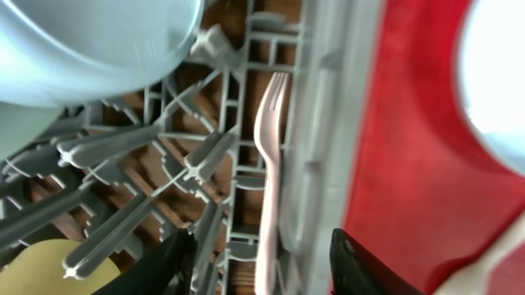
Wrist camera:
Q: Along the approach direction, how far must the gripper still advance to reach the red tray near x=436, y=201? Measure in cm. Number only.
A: 10.1
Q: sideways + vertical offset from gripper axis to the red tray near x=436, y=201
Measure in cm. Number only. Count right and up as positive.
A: 14.0, -6.0
